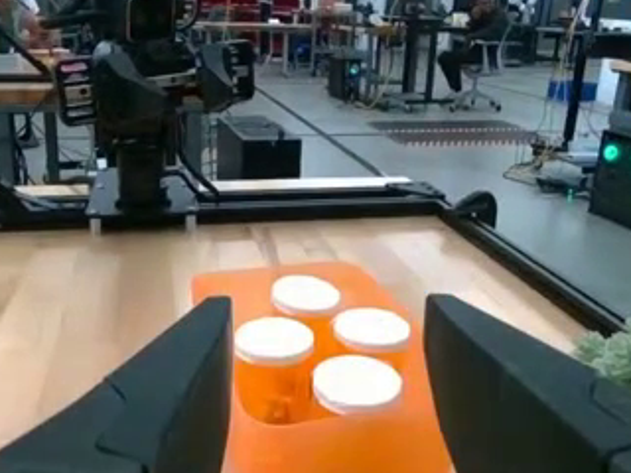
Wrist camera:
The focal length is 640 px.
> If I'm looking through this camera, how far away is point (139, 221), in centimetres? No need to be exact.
About 74 centimetres.
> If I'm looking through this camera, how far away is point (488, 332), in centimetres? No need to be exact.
About 9 centimetres.
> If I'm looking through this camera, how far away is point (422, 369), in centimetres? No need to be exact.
About 38 centimetres.
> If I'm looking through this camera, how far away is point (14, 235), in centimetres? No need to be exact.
About 71 centimetres.
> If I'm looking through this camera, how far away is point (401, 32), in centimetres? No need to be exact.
About 493 centimetres.
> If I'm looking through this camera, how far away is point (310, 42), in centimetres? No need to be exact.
About 497 centimetres.
